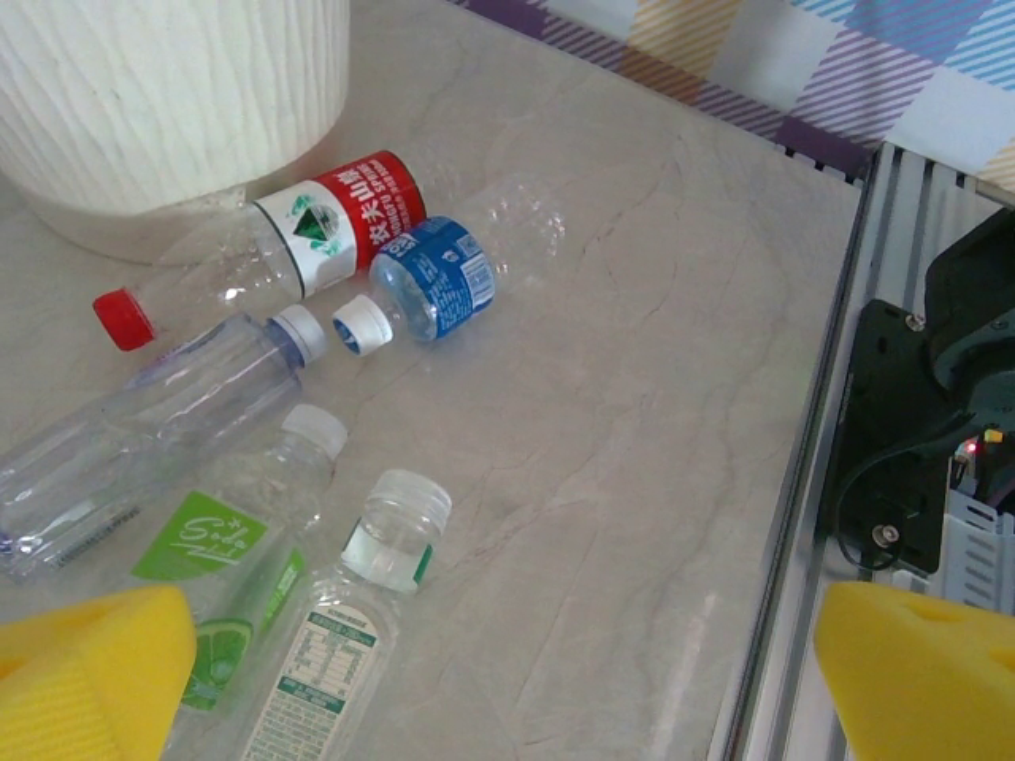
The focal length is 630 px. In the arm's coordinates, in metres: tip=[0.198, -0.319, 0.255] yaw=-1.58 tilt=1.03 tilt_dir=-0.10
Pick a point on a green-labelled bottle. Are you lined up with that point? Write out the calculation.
Green-labelled bottle: pixel (222, 579)
Going straight down, the gripper lands at: (428, 726)
Gap right in the picture: about -0.090 m
Gap up in the picture: about 0.050 m
Picture right, in the arm's axes = (cos(yaw), sin(yaw)) = (cos(-1.58), sin(-1.58)) = (-0.009, -1.000)
Picture up, in the arm's axes = (-sin(yaw), cos(yaw)) = (1.000, -0.009)
Move = gap right * picture right + gap up * picture up = -0.090 * (-0.009, -1.000) + 0.050 * (1.000, -0.009) = (0.051, 0.090) m
New position = tip + move = (0.198, -0.319) + (0.051, 0.090) = (0.249, -0.229) m
Distance to move = sqrt(0.051^2 + 0.090^2) = 0.103 m
Lined up (within 0.02 m)? 0.103 >= 0.02, so no
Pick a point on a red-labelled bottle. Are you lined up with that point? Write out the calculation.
Red-labelled bottle: pixel (341, 214)
Going straight down, the gripper lands at: (428, 726)
Gap right in the picture: about -0.066 m
Gap up in the picture: about 0.257 m
Picture right, in the arm's axes = (cos(yaw), sin(yaw)) = (cos(-1.58), sin(-1.58)) = (-0.009, -1.000)
Picture up, in the arm's axes = (-sin(yaw), cos(yaw)) = (1.000, -0.009)
Move = gap right * picture right + gap up * picture up = -0.066 * (-0.009, -1.000) + 0.257 * (1.000, -0.009) = (0.258, 0.064) m
New position = tip + move = (0.198, -0.319) + (0.258, 0.064) = (0.456, -0.255) m
Distance to move = sqrt(0.258^2 + 0.064^2) = 0.266 m
Lined up (within 0.02 m)? 0.266 >= 0.02, so no
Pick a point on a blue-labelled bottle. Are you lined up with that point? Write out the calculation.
Blue-labelled bottle: pixel (436, 276)
Going straight down, the gripper lands at: (428, 726)
Gap right in the picture: about -0.009 m
Gap up in the picture: about 0.217 m
Picture right, in the arm's axes = (cos(yaw), sin(yaw)) = (cos(-1.58), sin(-1.58)) = (-0.009, -1.000)
Picture up, in the arm's axes = (-sin(yaw), cos(yaw)) = (1.000, -0.009)
Move = gap right * picture right + gap up * picture up = -0.009 * (-0.009, -1.000) + 0.217 * (1.000, -0.009) = (0.217, 0.007) m
New position = tip + move = (0.198, -0.319) + (0.217, 0.007) = (0.415, -0.312) m
Distance to move = sqrt(0.217^2 + 0.007^2) = 0.217 m
Lined up (within 0.02 m)? 0.217 >= 0.02, so no
